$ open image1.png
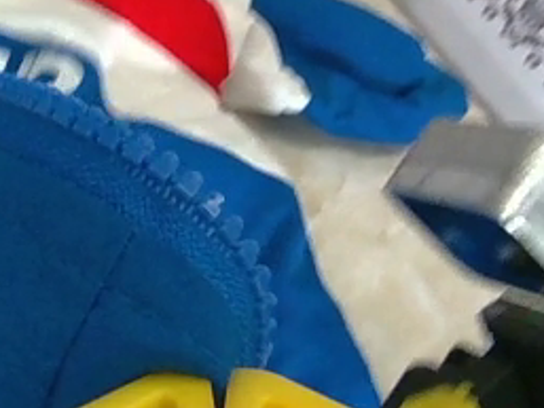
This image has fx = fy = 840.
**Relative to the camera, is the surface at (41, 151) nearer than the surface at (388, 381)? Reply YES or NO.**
YES

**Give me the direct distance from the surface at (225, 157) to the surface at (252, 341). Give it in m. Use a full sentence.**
The surface at (252, 341) lies at a distance from the surface at (225, 157) of about 0.320 meters.

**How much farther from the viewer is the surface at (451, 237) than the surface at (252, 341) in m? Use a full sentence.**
The front-to-back separation from the surface at (252, 341) back to the surface at (451, 237) is 0.098 meters.

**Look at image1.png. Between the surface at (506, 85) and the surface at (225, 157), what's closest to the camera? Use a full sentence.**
Between the surface at (506, 85) and the surface at (225, 157), the one closer to the camera is the surface at (225, 157).

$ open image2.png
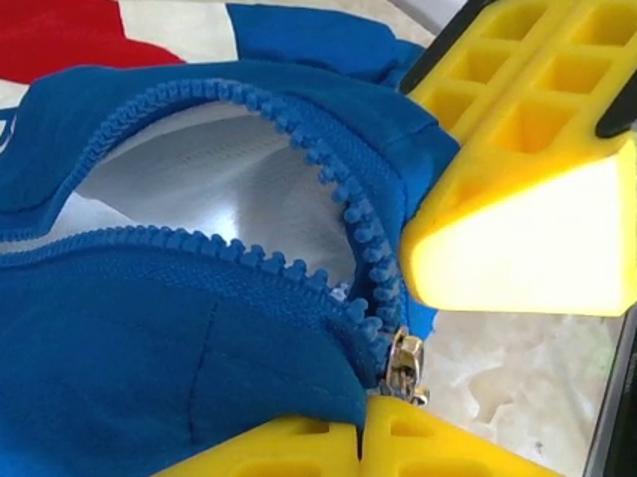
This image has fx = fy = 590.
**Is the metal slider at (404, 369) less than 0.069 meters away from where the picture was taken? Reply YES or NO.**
NO

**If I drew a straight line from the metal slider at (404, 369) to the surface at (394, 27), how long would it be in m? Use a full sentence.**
The segment joining the metal slider at (404, 369) and the surface at (394, 27) has a length of 0.576 meters.

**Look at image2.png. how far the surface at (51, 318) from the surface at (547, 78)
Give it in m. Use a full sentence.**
The straight-line distance between the surface at (51, 318) and the surface at (547, 78) is 0.092 meters.

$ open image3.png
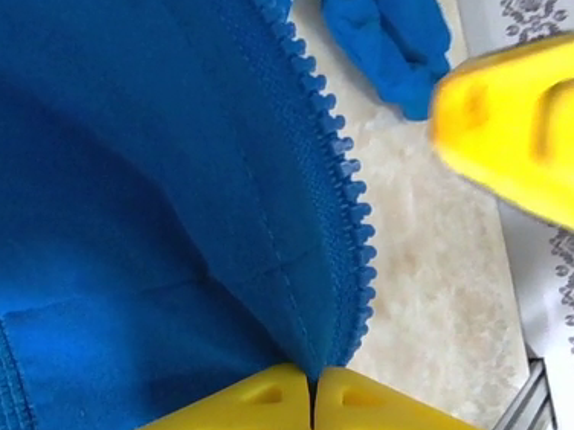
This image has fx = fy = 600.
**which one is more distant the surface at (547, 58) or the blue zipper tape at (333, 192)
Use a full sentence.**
In terms of distance to the camera, between the surface at (547, 58) and the blue zipper tape at (333, 192) the larger belongs to the surface at (547, 58).

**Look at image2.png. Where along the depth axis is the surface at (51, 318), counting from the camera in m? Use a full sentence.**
The surface at (51, 318) has a depth from the camera of 0.101 meters.

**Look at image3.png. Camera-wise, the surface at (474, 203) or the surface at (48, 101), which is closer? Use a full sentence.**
Looking at the surface at (474, 203) and the surface at (48, 101), the camera sits closer to the surface at (48, 101).

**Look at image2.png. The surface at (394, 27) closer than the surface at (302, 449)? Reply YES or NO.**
NO

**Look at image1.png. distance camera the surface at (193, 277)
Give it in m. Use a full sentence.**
The surface at (193, 277) is at a depth of 0.093 meters.

